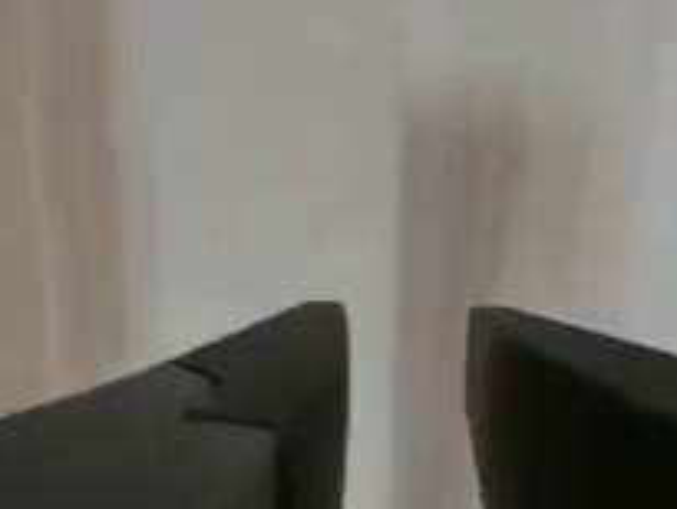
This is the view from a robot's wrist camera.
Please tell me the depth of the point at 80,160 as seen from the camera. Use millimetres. 198 mm
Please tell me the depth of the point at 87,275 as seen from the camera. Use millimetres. 211 mm
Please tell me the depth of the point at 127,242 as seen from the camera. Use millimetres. 206 mm
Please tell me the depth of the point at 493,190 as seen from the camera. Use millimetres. 196 mm
